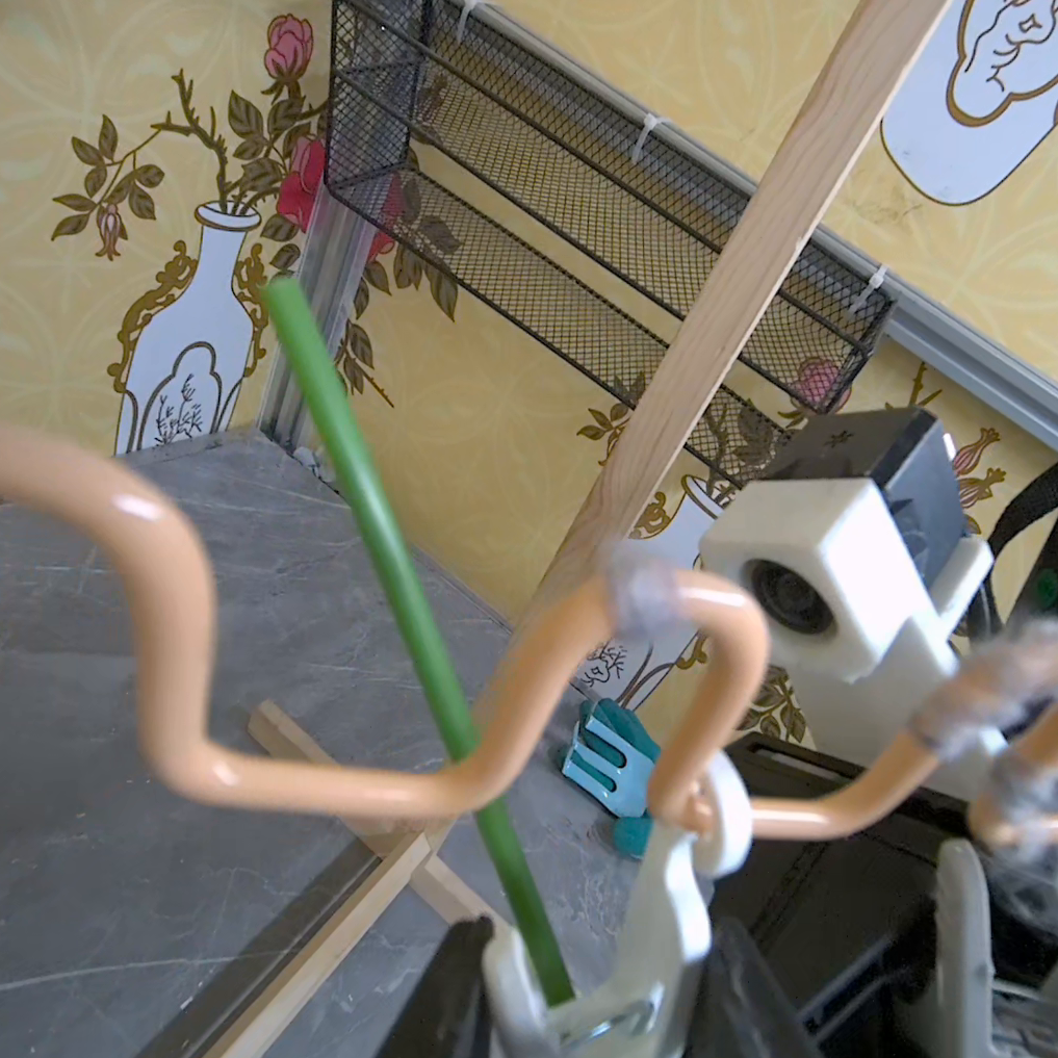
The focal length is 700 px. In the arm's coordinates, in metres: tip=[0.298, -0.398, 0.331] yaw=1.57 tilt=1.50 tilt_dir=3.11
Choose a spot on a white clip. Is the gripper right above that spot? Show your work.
White clip: pixel (1004, 1035)
Where the gripper would land: (583, 957)
Error right in the image: about 0.081 m
Error up in the image: about 0.008 m, after correcting for the viewing angle (in raw pixels, the point is below the landing spot)
Image right, in the arm's axes = (cos(yaw), sin(yaw)) = (cos(1.57), sin(1.57)) = (0.001, 1.000)
Image up, in the arm's axes = (-sin(yaw), cos(yaw)) = (-1.000, 0.001)
Move = error right * image right + error up * image up = 0.081 * (0.001, 1.000) + 0.008 * (-1.000, 0.001) = (-0.008, 0.081) m
Target = tip + move = (0.298, -0.398) + (-0.008, 0.081) = (0.290, -0.317) m
Distance to move = sqrt((-0.008)^2 + 0.081^2) = 0.081 m
Lined up (within 0.02 m)? 0.081 >= 0.02, so no
